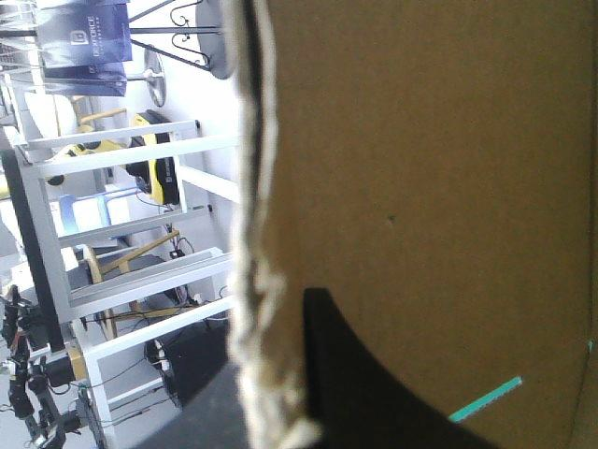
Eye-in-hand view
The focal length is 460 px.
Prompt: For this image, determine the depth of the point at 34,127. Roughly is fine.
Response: That's 3.56 m.

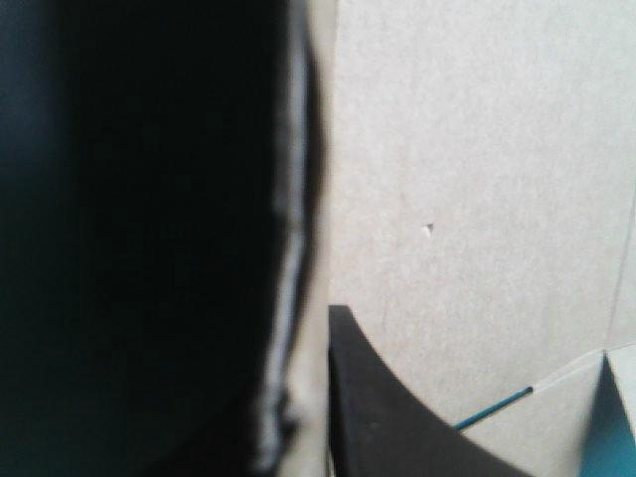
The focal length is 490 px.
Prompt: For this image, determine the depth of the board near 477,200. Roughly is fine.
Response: That's 0.17 m.

